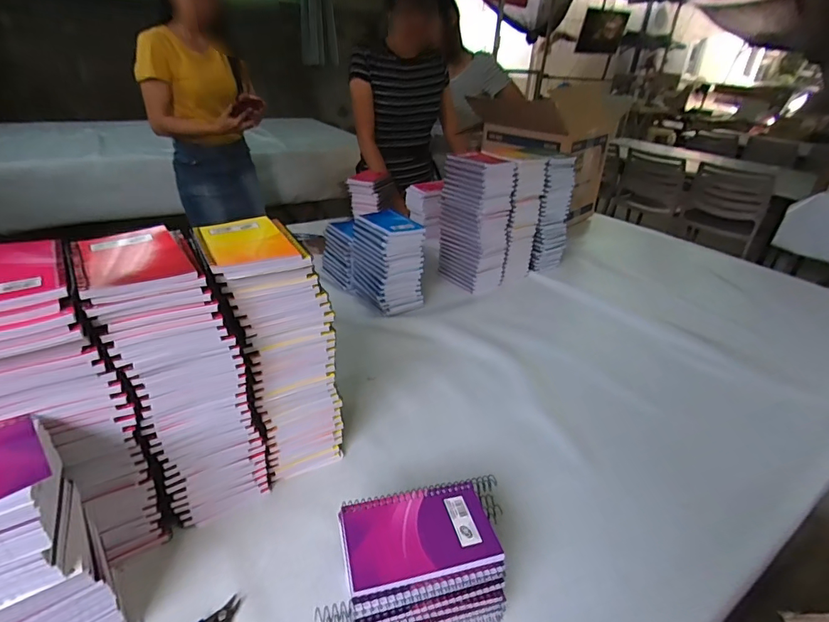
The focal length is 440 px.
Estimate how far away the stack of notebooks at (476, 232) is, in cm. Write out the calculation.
Edge pixels: (482, 153), (466, 290)
Actual size ≈ 31.5 cm
Size in pixels = √((482 - 466)² + (290 - 153)²) = 138 px
Distance = focal length · actual size / size in pixels = 440 · 31.5 / 138 = 100.4 cm
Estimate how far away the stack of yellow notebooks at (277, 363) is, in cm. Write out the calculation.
Edge pixels: (241, 220), (323, 466)
Actual size ≈ 30.4 cm
Size in pixels = √((323 - 241)² + (466 - 220)²) = 259 px
Distance = focal length · actual size / size in pixels = 440 · 30.4 / 259 = 51.6 cm
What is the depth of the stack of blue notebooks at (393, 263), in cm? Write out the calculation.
Edge pixels: (388, 210), (388, 315)
Actual size ≈ 21.6 cm
Size in pixels = 315 - 210 = 105 px
Distance = focal length · actual size / size in pixels = 440 · 21.6 / 105 = 90.5 cm
